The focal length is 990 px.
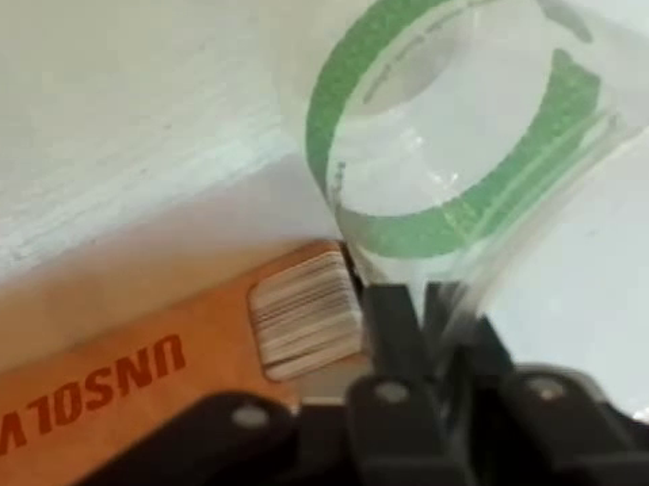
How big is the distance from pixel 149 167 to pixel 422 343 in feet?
0.428

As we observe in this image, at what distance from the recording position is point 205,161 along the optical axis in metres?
0.260

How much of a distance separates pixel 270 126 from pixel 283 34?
26 millimetres

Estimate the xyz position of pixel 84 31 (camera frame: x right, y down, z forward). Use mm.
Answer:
(-57, -50, 231)

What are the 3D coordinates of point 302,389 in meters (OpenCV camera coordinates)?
(-0.006, 0.036, 0.247)

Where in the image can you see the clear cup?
(441, 230)

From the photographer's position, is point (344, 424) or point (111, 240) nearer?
point (344, 424)

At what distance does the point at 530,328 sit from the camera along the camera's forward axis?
1.036 ft

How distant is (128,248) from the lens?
271 mm

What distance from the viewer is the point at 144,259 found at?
27.4 cm

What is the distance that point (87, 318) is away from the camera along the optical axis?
0.282 metres

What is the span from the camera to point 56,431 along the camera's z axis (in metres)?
0.264

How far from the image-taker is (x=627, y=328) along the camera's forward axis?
1.064 feet

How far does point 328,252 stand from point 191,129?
0.179 ft

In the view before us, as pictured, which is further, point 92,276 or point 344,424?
point 92,276

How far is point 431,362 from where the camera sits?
15.7cm

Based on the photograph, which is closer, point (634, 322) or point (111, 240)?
point (111, 240)

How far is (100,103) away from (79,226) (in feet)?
0.125
